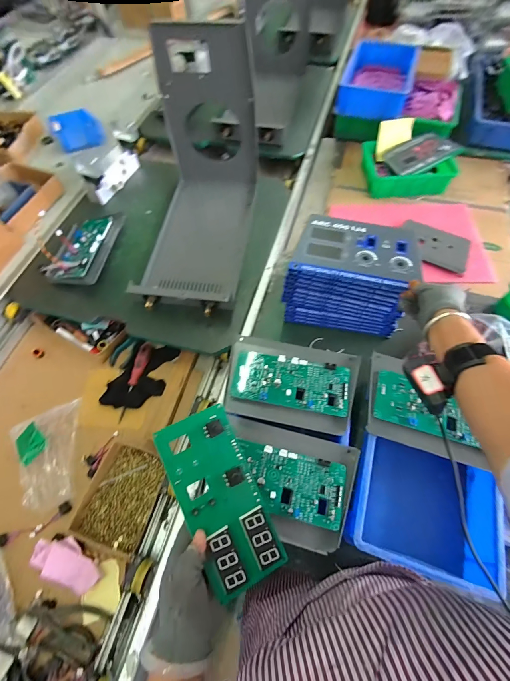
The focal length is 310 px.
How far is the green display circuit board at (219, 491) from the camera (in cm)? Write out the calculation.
Edge pixels: (183, 419), (254, 585)
Real size ≈ 20.8 cm
Size in pixels = √((254 − 183)² + (585 − 419)²) = 181 px
Depth = focal length × real size / size in pixels = 310 × 20.8 / 181 = 35.6 cm
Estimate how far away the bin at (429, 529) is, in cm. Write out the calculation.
Edge pixels: (353, 490), (504, 540)
Real size ≈ 24.9 cm
Size in pixels = √((504 − 353)² + (540 − 490)²) = 159 px
Depth = focal length × real size / size in pixels = 310 × 24.9 / 159 = 48.5 cm
